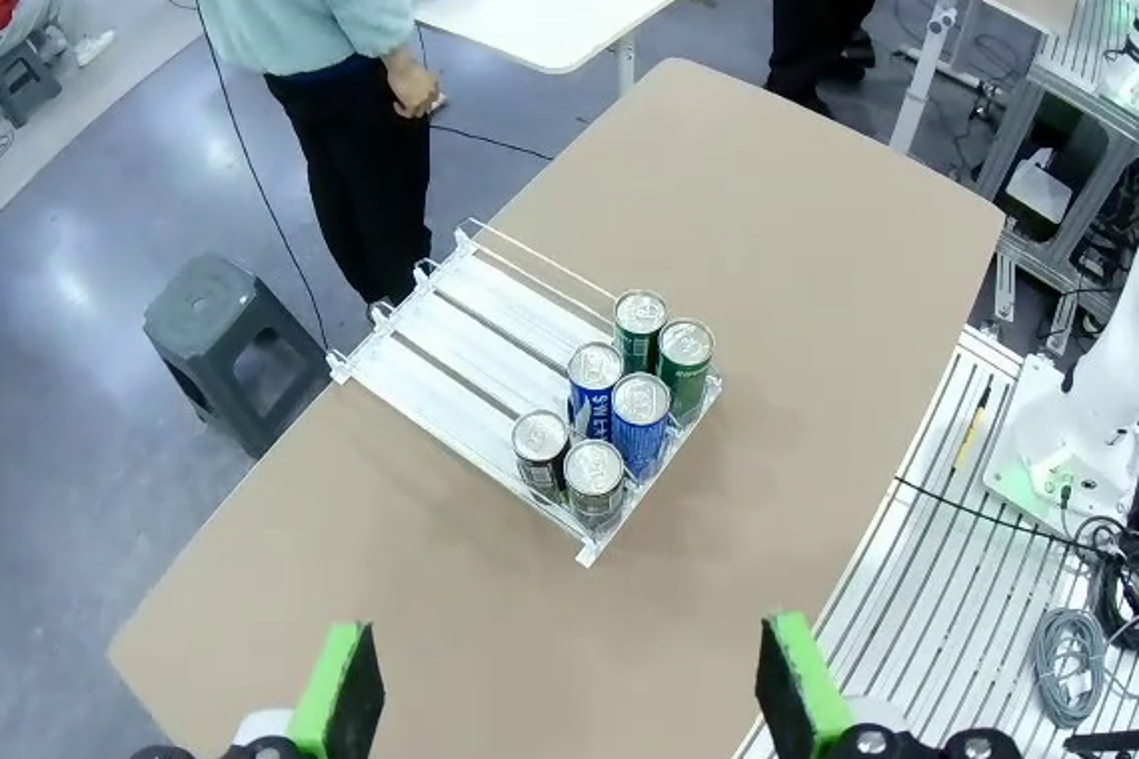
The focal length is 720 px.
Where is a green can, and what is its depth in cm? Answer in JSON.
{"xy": [684, 346], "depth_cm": 65.2}
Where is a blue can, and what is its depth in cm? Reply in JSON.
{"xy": [640, 400], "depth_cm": 62.8}
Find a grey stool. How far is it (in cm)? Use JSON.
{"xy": [22, 82], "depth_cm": 267.5}
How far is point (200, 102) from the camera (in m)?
2.549
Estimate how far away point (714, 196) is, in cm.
92.1
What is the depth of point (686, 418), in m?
0.737
